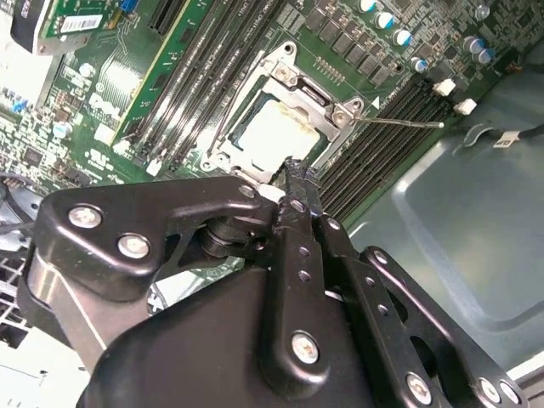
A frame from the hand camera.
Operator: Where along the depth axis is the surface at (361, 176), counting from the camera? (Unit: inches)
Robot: Around 9.5 inches.
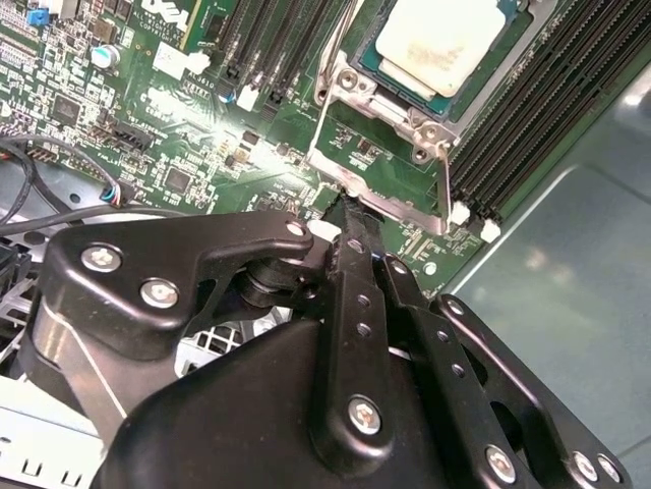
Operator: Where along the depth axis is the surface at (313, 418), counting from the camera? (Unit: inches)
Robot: Around 2.5 inches.
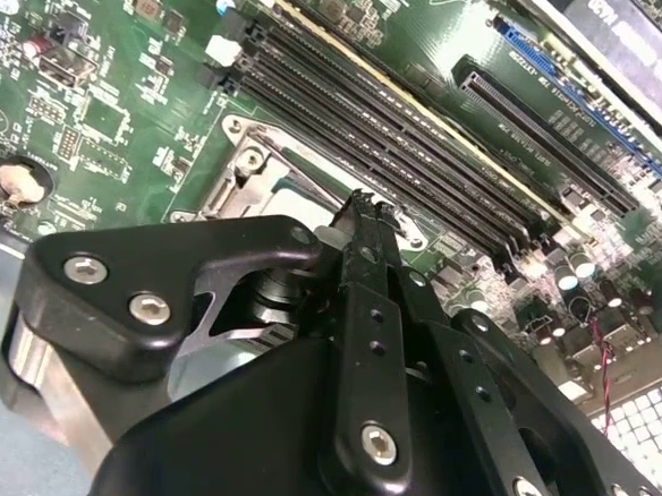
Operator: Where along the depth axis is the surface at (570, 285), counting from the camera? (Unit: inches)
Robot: Around 8.0 inches.
